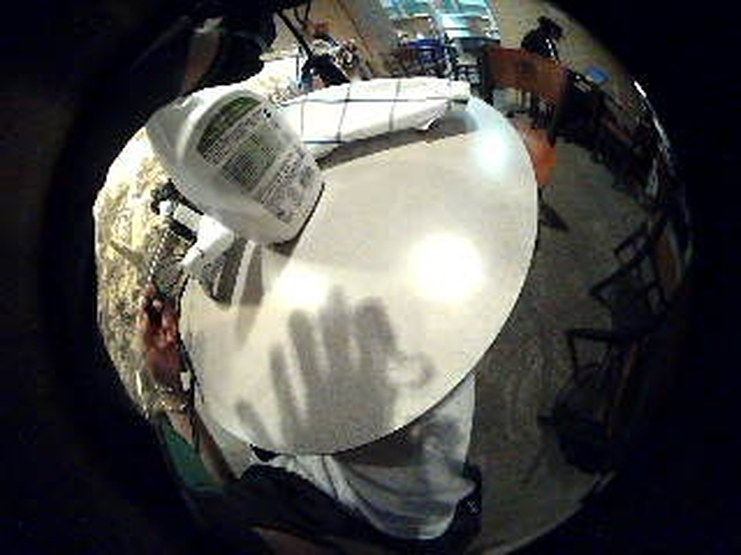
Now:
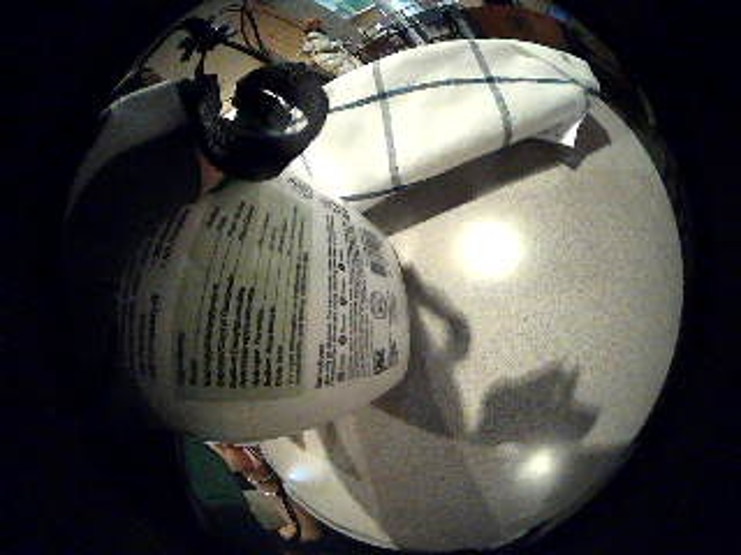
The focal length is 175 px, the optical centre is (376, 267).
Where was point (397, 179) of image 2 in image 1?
[338, 138]
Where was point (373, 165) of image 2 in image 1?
[330, 130]
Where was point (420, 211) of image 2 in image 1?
[349, 159]
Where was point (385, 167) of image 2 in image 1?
[335, 132]
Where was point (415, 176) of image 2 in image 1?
[347, 138]
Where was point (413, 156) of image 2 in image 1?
[348, 129]
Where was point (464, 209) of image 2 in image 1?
[367, 158]
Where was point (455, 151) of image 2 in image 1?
[365, 130]
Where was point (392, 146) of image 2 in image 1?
[341, 123]
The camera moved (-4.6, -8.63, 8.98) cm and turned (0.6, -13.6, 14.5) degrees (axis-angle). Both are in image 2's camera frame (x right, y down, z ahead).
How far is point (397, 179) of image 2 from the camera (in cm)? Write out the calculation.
In image 1: (338, 138)
Lens distortion: too large to triangulate
Depth by eye ≈ 8.1 cm
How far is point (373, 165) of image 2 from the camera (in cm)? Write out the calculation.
In image 1: (330, 130)
Lens distortion: too large to triangulate
Depth by eye ≈ 8.1 cm
